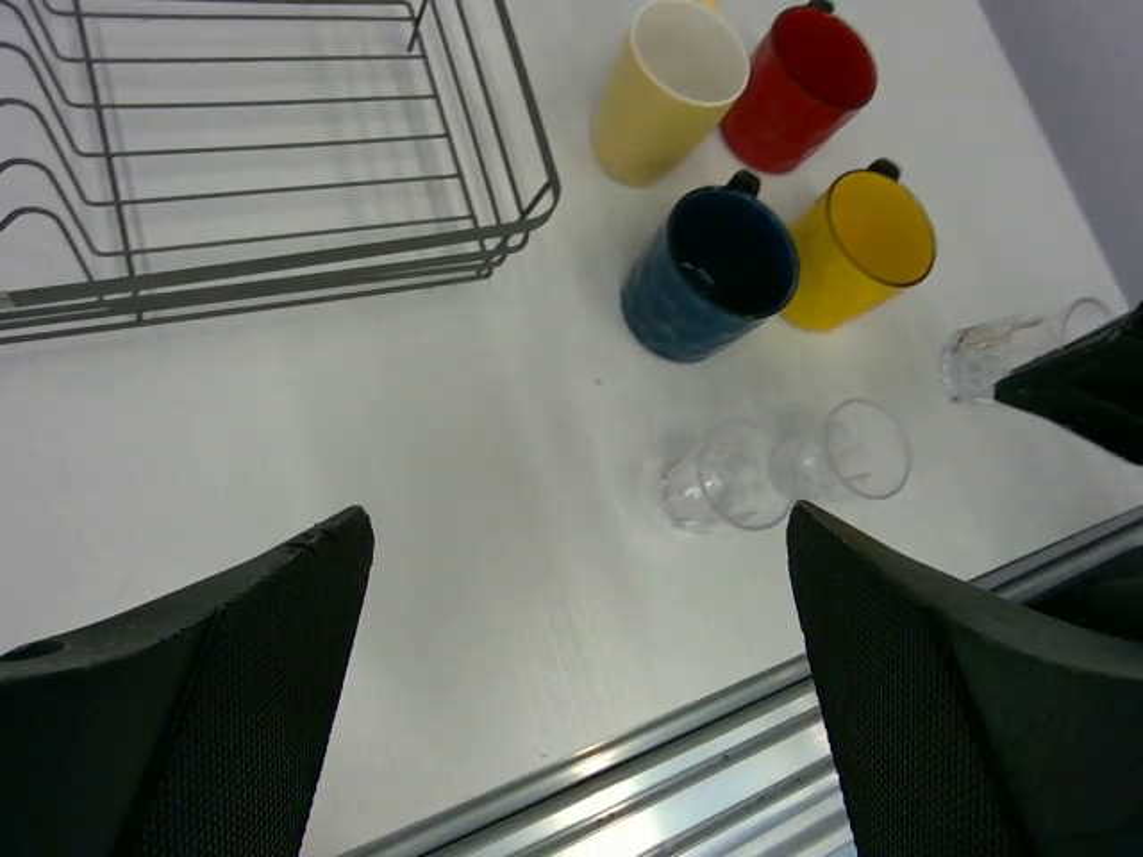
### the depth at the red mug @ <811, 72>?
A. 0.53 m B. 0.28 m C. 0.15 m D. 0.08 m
A

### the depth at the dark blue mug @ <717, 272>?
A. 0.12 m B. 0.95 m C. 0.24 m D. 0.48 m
D

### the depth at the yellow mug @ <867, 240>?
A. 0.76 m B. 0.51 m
B

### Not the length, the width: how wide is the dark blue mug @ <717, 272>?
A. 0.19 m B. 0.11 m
B

